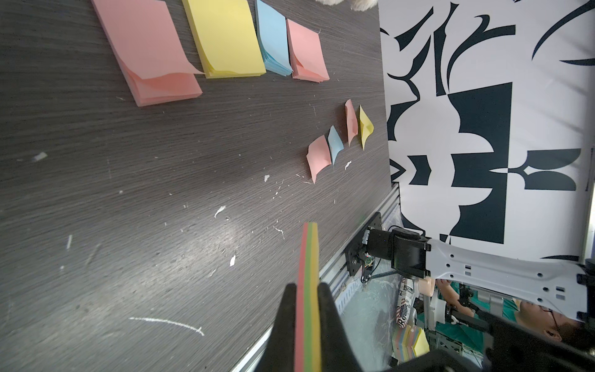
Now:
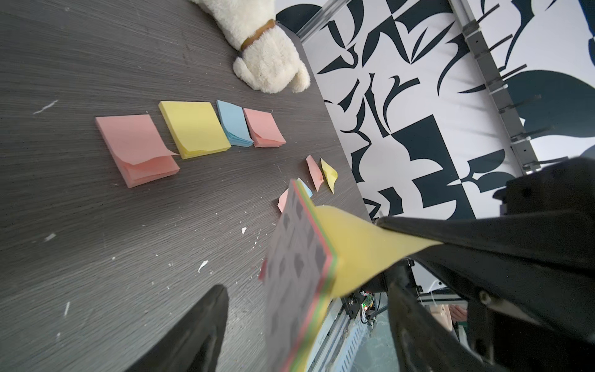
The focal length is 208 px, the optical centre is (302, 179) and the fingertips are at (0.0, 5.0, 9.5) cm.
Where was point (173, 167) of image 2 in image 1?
[194, 89]
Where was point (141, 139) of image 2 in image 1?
[154, 41]
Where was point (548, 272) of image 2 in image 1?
out of view
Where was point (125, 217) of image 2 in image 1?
[133, 144]
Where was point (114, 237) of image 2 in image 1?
[121, 168]
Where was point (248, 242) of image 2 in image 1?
[269, 192]
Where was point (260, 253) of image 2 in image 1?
[280, 204]
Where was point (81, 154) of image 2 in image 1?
[73, 46]
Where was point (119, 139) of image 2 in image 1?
[124, 34]
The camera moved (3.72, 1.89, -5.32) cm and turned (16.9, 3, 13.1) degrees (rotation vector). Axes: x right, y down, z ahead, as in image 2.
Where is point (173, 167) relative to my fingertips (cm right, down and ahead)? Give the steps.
Match in image 1: (194, 89)
Lens distortion: small, but non-square pixels can throw off triangulation
Estimated depth ≈ 25.0 cm
Right of the camera ≈ -15.6 cm
Down from the camera ≈ -1.3 cm
From the fingertips = (right, down, depth) - fingertips = (-15.6, -1.3, 25.0) - (0.0, 5.0, 9.5) = (-15.6, -6.3, 15.5) cm
Between the fingers? no
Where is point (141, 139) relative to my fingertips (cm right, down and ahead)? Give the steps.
Match in image 1: (154, 41)
Lens distortion: small
Corrected for the turn = (154, 41) rotated by (-16.9, -3, -13.1) degrees = (136, 146)
Shift in y = 146 - 139 = 7 px, too small to triangulate
Estimated depth ≈ 24.0 cm
Right of the camera ≈ -18.7 cm
Down from the camera ≈ -4.2 cm
From the fingertips = (right, down, depth) - fingertips = (-18.7, -4.2, 24.0) - (0.0, 5.0, 9.5) = (-18.7, -9.2, 14.5) cm
Between the fingers? no
